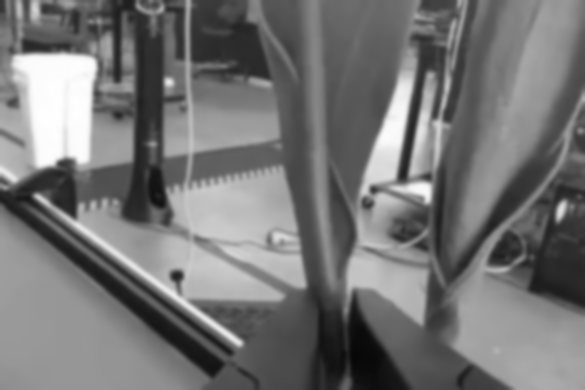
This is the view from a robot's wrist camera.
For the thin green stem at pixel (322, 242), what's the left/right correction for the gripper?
Left 3mm.
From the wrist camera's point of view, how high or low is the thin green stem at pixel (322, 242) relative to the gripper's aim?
Up 15mm.
